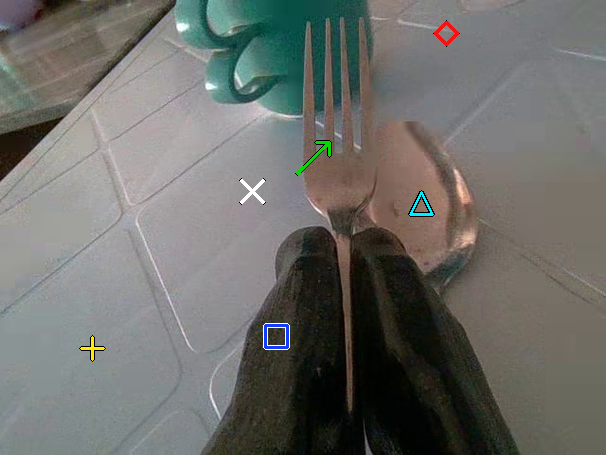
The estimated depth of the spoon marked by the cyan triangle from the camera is 11.9 cm.
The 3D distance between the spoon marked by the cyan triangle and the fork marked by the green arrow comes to 3.6 cm.
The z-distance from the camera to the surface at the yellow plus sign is 14.5 cm.
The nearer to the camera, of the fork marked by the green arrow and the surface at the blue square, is the surface at the blue square.
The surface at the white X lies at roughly 17.5 cm from the camera.
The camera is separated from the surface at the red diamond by 21.2 cm.
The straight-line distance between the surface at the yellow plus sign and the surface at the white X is 9.0 cm.
